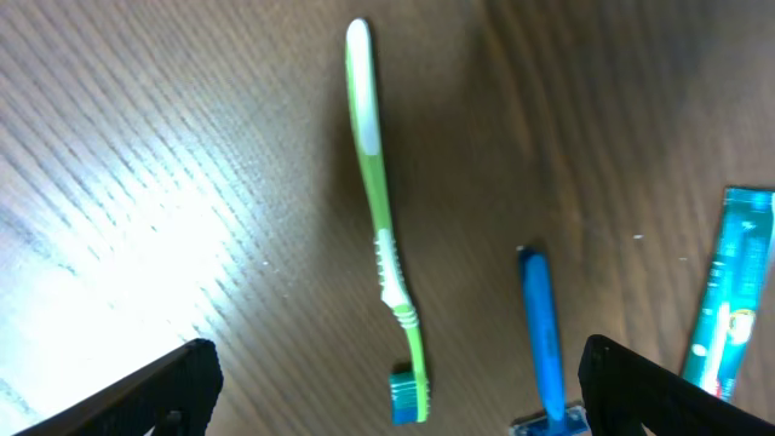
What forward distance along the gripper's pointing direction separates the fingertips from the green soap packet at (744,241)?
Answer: 10.2 cm.
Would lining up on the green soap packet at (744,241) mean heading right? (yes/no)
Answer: Yes.
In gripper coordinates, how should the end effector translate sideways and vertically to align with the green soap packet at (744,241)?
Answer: Right 18.0 cm / down 2.5 cm.
